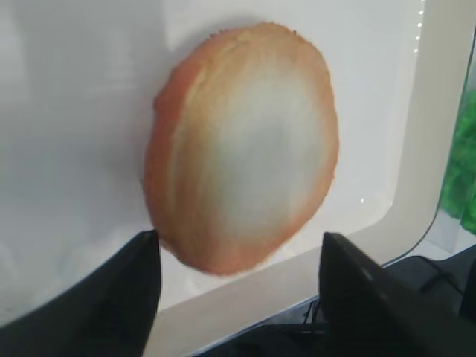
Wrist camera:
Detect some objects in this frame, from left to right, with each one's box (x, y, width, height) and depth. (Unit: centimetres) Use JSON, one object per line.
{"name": "white tray", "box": [0, 0, 476, 356], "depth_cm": 12.5}
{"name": "brown bread roll", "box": [144, 23, 194, 252], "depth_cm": 12.9}

